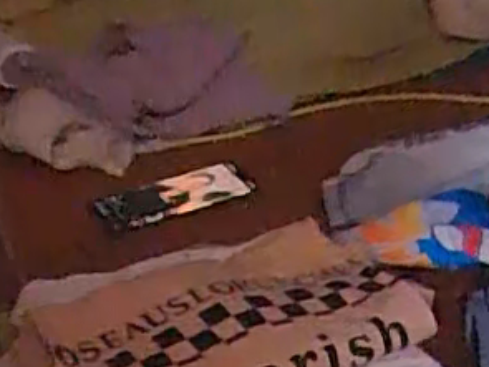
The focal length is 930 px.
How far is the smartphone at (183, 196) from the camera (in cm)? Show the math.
Edge pixels: (99, 218), (247, 176)
Physical size parallel to the image plane ~ 15.4 cm
Size in the image = sqrt((247 - 99)**2 + (218 - 176)**2) = 154 px
Distance = focal length * physical size / size in the image = 930 * 15.4 / 154 = 93.0 cm
